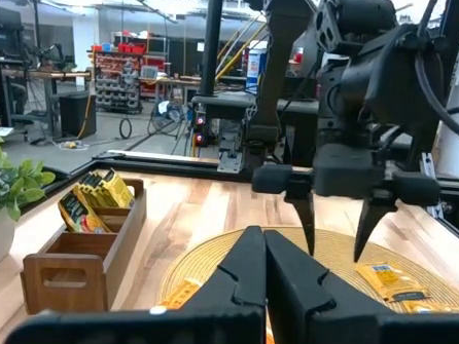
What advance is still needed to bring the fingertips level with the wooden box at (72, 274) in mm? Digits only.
175
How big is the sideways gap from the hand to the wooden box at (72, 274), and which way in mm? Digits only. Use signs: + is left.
+170
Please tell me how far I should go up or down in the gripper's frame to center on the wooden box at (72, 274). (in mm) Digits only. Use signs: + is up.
-136
